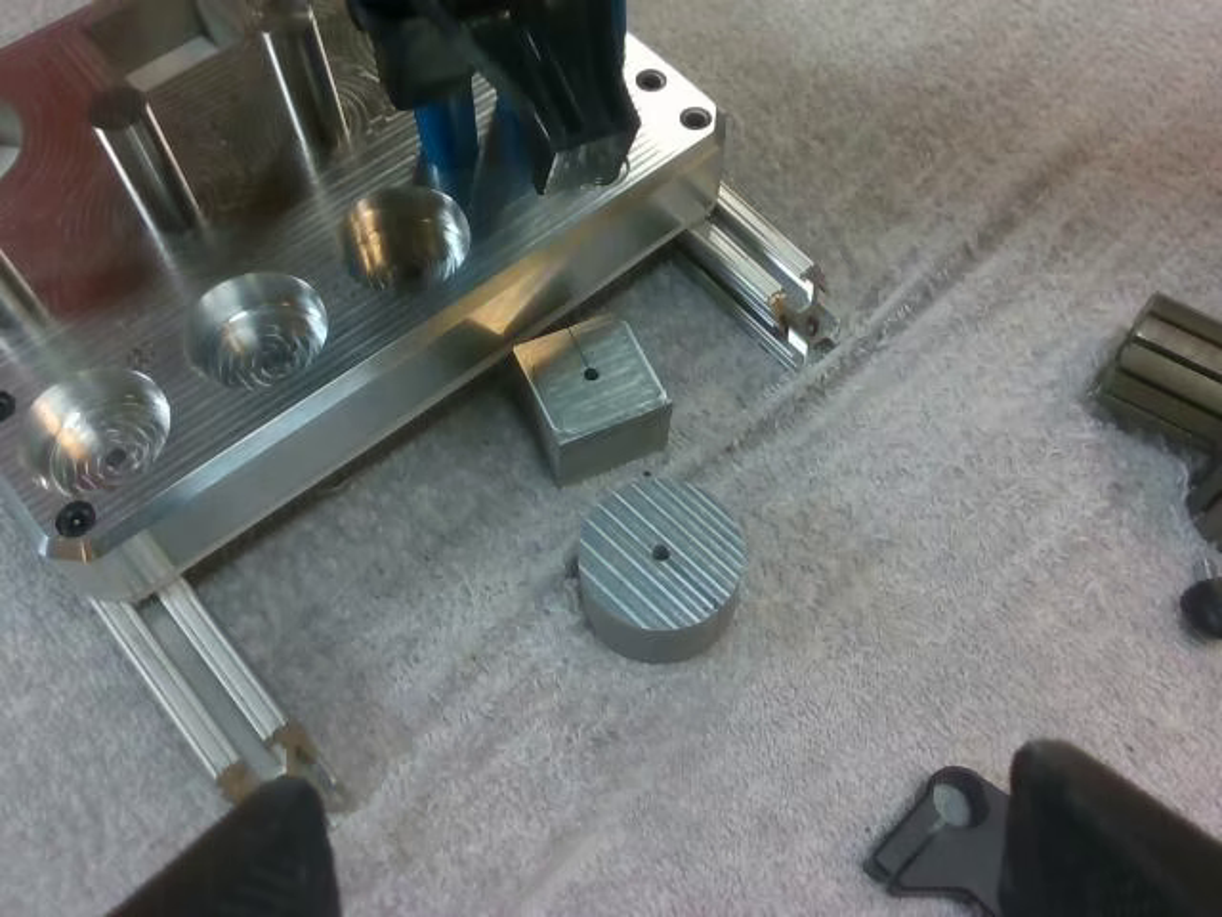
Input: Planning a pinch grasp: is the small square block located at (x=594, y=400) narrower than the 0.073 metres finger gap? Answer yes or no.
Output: yes
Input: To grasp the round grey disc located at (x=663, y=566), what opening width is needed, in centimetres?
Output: approximately 5.0 centimetres
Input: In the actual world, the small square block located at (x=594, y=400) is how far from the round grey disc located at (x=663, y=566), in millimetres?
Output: approximately 60 millimetres
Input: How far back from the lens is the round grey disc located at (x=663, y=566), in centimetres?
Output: approximately 34.0 centimetres
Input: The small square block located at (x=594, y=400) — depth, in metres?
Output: approximately 0.364 metres
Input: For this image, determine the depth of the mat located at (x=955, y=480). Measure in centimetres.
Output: approximately 38.6 centimetres
